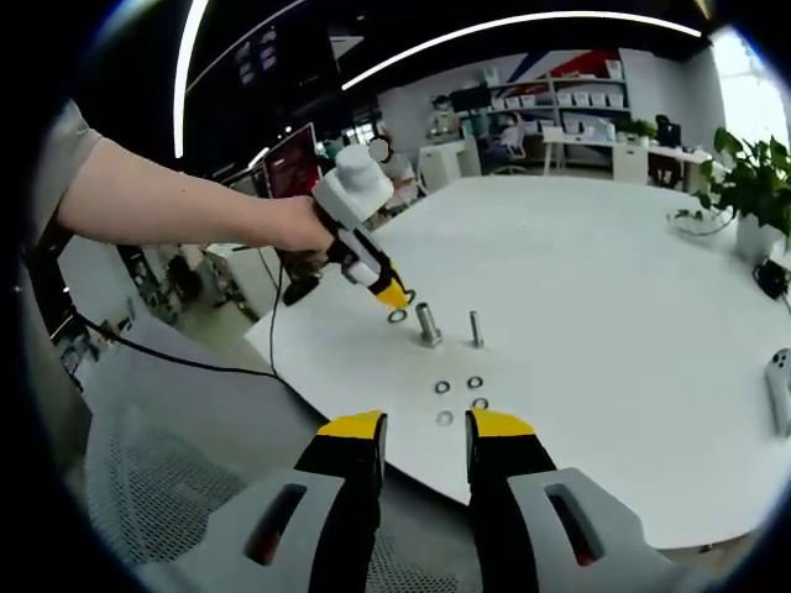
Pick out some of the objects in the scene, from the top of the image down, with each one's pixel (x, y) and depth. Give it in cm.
1. computer monitor: [476, 98], 299.6 cm
2. computer monitor: [292, 167], 74.0 cm
3. metal washer: [398, 315], 45.6 cm
4. metal bolt: [431, 336], 36.5 cm
5. metal bolt: [477, 341], 34.5 cm
6. metal washer: [445, 418], 27.6 cm

